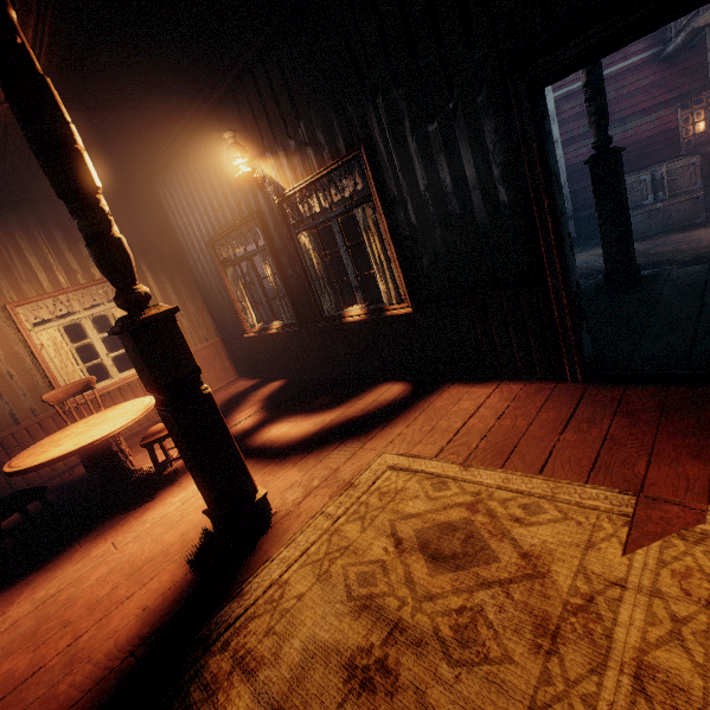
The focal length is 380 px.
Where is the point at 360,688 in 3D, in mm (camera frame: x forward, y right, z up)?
(1499, 22, -1309)

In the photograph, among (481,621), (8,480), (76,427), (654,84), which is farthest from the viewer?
(654,84)

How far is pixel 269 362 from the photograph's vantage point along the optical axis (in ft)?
21.2

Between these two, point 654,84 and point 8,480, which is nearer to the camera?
point 8,480

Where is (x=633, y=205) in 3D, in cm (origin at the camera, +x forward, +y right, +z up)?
(1104, 808, 434)

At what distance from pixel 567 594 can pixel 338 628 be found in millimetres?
1012

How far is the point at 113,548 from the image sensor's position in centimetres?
314

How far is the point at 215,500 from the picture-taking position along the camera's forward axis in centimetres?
257

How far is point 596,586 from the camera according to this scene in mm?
1568

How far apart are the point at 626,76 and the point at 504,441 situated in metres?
15.1

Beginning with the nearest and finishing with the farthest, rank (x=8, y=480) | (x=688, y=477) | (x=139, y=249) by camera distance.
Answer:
(x=688, y=477), (x=8, y=480), (x=139, y=249)

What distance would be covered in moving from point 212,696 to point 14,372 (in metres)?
5.63

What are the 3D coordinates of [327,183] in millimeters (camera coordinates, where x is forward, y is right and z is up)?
(3977, -289, 1810)

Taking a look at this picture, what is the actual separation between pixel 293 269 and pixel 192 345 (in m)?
3.04

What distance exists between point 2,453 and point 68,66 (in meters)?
4.83

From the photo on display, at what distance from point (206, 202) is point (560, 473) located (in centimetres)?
577

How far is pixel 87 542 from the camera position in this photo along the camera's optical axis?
3373 mm

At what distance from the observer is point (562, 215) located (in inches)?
112

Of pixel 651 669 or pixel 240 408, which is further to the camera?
pixel 240 408

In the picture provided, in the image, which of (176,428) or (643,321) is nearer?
(176,428)

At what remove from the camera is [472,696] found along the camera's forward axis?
53.4 inches

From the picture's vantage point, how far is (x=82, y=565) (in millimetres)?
3042

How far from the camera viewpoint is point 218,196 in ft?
17.9
